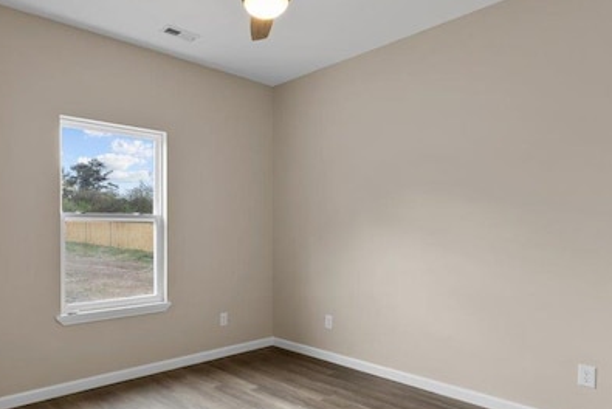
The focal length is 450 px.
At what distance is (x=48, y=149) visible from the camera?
3.11 m

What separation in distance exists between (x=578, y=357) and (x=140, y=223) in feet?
10.8

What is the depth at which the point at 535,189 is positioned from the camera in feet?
10.3

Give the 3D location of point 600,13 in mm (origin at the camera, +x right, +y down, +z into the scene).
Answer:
(1691, -1107, 2944)

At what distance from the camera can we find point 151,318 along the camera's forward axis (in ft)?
12.1

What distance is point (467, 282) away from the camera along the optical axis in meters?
3.42

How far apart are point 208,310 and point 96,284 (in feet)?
3.67

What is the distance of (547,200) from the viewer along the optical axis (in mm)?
3093

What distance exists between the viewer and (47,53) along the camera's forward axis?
3145 millimetres

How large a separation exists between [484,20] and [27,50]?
324cm

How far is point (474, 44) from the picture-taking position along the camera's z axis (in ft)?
11.4

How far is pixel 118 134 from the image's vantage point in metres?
3.64

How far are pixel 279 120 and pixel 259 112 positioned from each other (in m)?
0.23

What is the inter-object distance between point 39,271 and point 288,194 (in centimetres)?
248

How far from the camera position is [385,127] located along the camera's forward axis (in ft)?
13.0

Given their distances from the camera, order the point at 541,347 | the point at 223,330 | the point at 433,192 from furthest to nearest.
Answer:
the point at 223,330 > the point at 433,192 > the point at 541,347

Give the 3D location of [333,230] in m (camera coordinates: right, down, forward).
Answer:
(0.24, 0.25, 4.27)

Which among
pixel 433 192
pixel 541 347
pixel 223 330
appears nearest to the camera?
pixel 541 347

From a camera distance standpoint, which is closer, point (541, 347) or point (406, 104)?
point (541, 347)

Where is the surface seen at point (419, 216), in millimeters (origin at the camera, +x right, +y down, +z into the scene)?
(871, 102, 3703)

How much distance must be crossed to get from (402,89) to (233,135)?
5.39ft

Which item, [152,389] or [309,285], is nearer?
[152,389]
